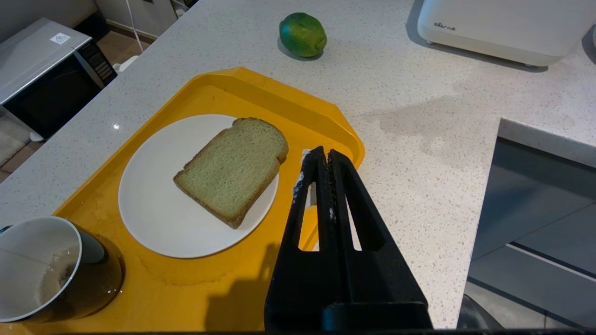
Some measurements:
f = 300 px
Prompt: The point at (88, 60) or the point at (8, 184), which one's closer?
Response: The point at (8, 184) is nearer.

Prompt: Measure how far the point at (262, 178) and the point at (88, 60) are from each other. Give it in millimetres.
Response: roughly 1720 mm

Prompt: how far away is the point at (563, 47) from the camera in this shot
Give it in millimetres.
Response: Around 436 mm.

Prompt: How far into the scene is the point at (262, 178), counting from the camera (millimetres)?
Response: 361 mm.

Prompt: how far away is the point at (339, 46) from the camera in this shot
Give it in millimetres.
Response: Looks like 528 mm.

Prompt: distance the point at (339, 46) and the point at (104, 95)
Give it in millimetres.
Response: About 399 mm.

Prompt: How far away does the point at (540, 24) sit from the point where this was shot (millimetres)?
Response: 422 mm or so.

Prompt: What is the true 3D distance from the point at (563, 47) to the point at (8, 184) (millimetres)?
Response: Estimated: 802 mm.

